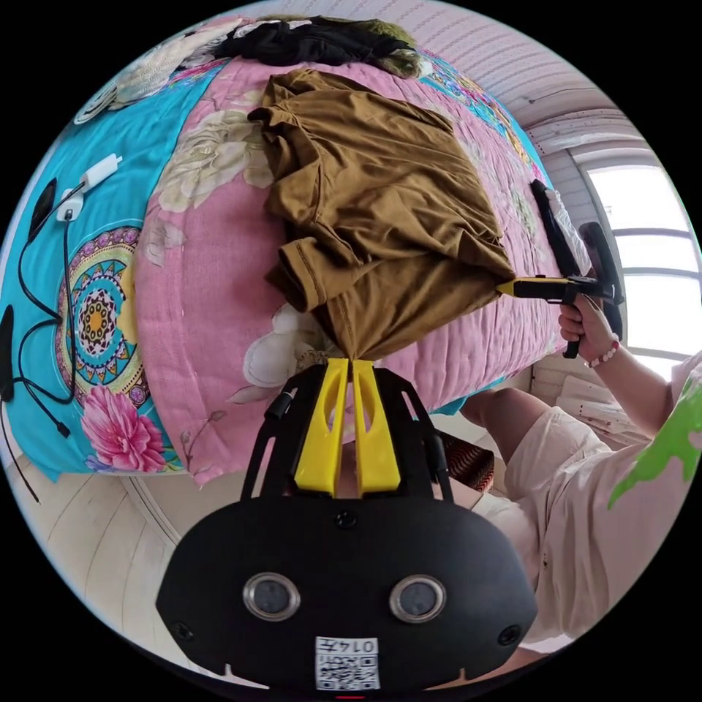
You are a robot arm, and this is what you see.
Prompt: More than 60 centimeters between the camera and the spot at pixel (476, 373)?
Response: no

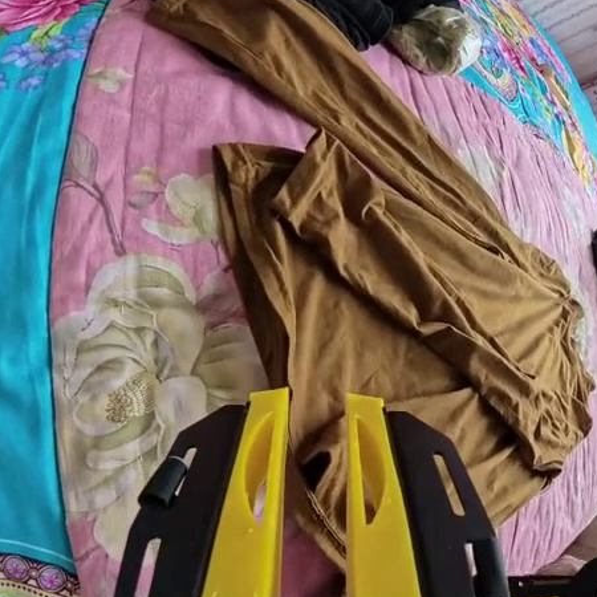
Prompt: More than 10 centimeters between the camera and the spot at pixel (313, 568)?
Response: yes

